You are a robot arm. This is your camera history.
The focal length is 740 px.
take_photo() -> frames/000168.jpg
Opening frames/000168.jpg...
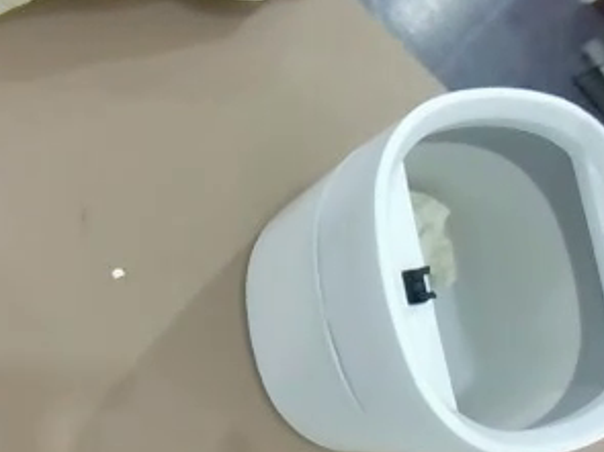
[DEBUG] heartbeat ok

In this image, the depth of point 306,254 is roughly 28 cm.
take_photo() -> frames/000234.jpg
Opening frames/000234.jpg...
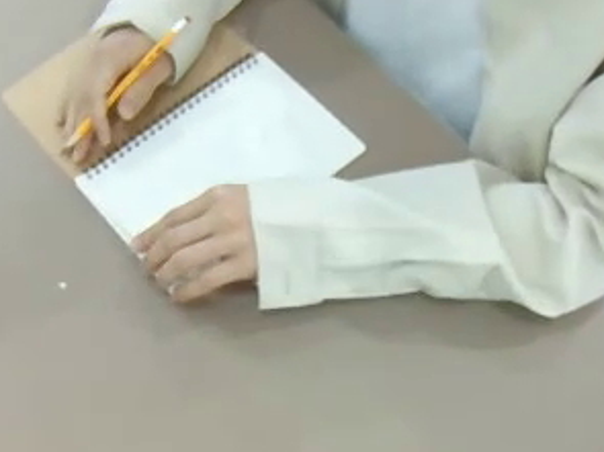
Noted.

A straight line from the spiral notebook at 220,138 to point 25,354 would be 24 cm long.
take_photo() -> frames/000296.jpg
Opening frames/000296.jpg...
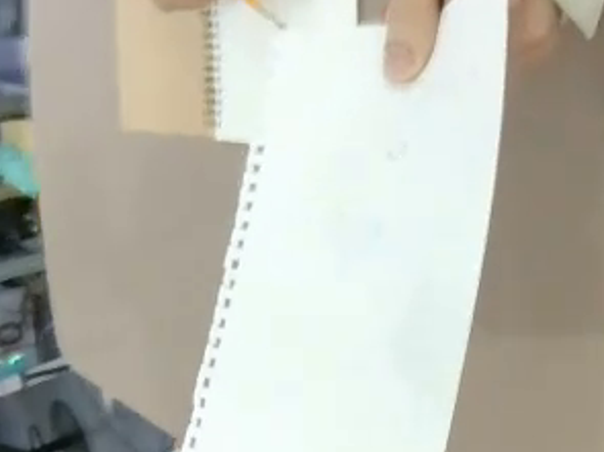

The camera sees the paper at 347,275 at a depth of 26 cm.
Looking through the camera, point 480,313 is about 43 cm away.
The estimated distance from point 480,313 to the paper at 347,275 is 19 cm.
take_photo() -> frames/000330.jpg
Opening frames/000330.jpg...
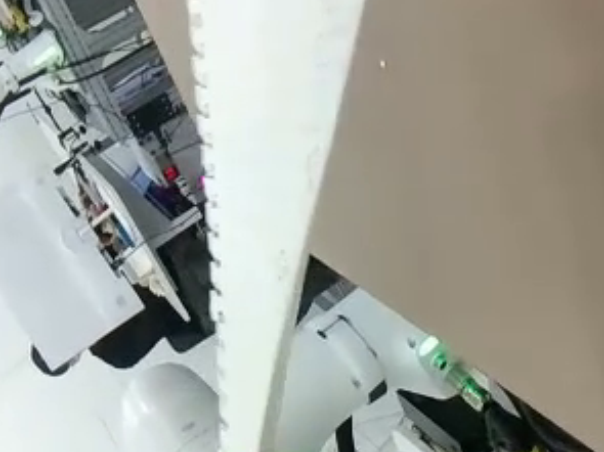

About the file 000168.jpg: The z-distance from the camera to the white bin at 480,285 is 36 cm.
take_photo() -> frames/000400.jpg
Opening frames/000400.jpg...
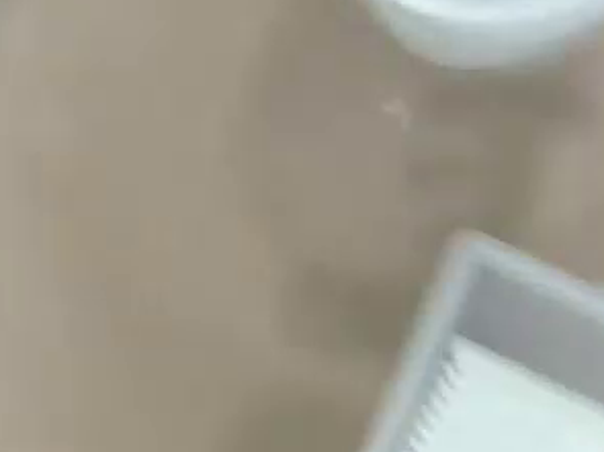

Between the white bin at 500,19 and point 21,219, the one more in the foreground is the white bin at 500,19.
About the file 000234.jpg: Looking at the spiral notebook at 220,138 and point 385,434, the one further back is the spiral notebook at 220,138.
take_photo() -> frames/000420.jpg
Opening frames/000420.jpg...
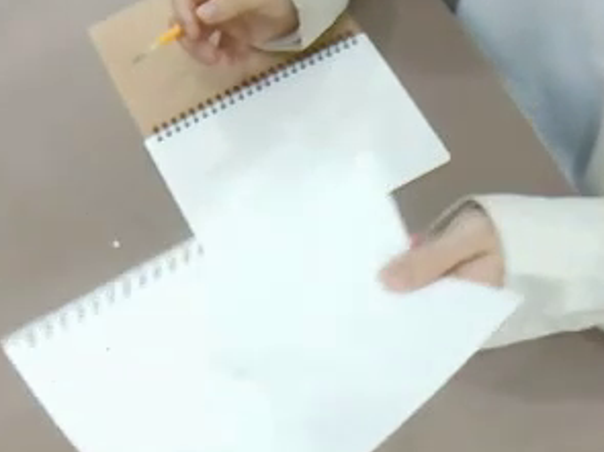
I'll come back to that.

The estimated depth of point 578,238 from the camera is 45 cm.
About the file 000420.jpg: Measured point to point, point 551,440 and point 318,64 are 36 cm apart.
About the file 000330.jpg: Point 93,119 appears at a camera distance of 246 cm.
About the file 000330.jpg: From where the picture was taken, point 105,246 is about 242 cm away.
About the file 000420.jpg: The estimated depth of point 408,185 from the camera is 58 cm.
